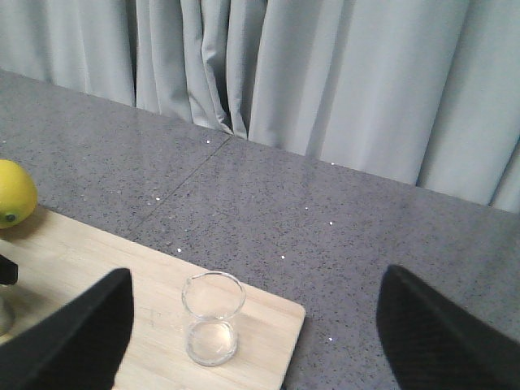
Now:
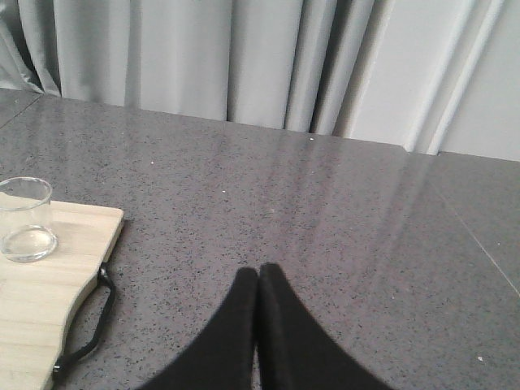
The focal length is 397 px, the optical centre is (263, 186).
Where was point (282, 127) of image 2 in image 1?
[488, 204]
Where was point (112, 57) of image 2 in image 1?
[303, 105]
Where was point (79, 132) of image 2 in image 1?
[261, 185]
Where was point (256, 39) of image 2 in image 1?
[476, 99]
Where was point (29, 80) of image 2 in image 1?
[222, 121]
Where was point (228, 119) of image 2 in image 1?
[419, 184]
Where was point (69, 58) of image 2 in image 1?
[263, 104]
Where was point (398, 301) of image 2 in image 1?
out of view
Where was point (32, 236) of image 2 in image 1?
[215, 331]
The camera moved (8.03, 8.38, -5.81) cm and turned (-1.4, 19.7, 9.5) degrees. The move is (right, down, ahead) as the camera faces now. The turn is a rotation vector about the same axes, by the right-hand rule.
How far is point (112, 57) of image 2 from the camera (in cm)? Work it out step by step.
In image 1: (303, 105)
Lens distortion: small
Corrected for the turn = (303, 105) rotated by (1.4, -19.7, -9.5) degrees = (149, 98)
Shift in y = 98 - 57 = 41 px
Pixels from centre = 98 - 186 = -88 px
Depth = (focal length * move down - pixels from centre * move ahead) / shift = (397 * 8.38 - (-88) * (-5.81)) / 41 = (3326.86 - 511.28) / 41 = 2815.58 / 41 = 68.7 cm
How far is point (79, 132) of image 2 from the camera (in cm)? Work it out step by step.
In image 1: (261, 185)
Lens distortion: small
Corrected for the turn = (261, 185) rotated by (1.4, -19.7, -9.5) degrees = (118, 187)
Shift in y = 187 - 132 = 55 px
Pixels from centre = 187 - 186 = 1 px
Depth = (focal length * move down - pixels from centre * move ahead) / shift = (397 * 8.38 - 1 * (-5.81)) / 55 = (3326.86 - (-5.81)) / 55 = 3332.67 / 55 = 60.6 cm
